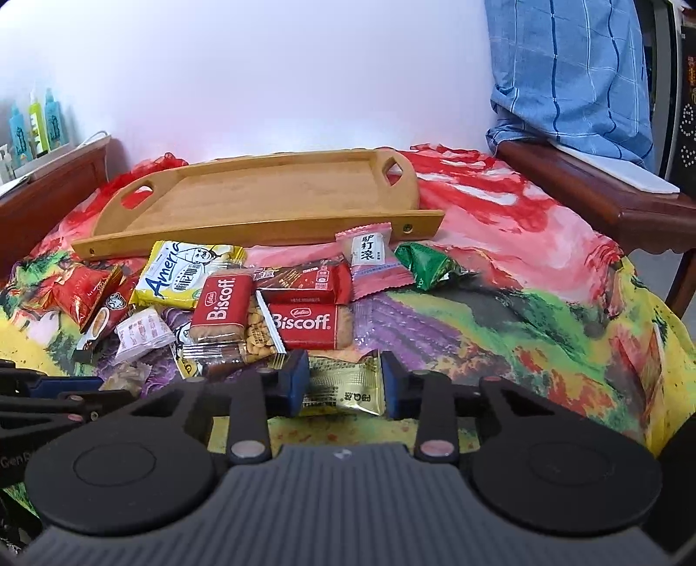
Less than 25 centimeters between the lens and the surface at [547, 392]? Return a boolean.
True

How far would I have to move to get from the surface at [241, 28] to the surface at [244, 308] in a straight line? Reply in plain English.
Taking depth into account, the surface at [241, 28] and the surface at [244, 308] are 68.2 centimeters apart.

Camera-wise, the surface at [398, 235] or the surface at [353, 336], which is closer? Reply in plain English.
Comparing how far the surface at [398, 235] and the surface at [353, 336] are from the camera, the nearer is the surface at [353, 336].

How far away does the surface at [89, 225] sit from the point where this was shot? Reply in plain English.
From the lens, the surface at [89, 225] is about 37.1 centimeters away.

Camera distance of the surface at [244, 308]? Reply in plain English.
The picture puts the surface at [244, 308] at a depth of 19.2 centimeters.

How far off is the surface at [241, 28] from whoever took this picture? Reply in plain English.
In this image, the depth of the surface at [241, 28] is roughly 53.5 centimeters.

